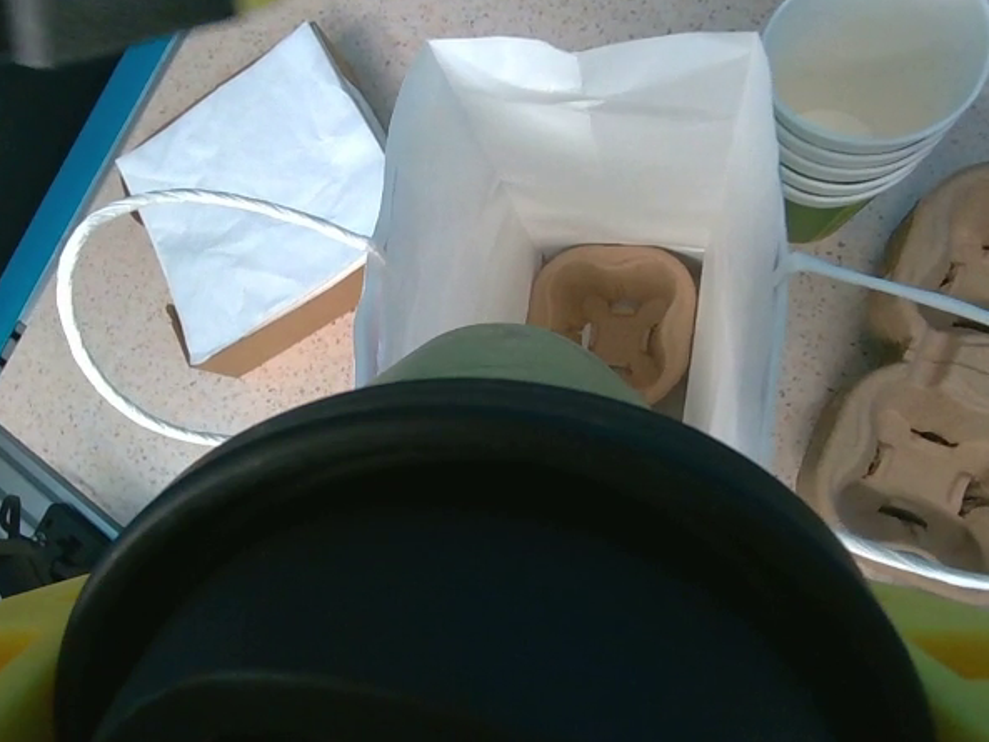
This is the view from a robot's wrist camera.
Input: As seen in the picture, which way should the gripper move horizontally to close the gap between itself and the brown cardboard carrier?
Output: right
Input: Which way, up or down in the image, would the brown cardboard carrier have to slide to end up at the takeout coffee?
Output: down
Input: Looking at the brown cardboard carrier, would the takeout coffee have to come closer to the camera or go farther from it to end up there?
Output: farther
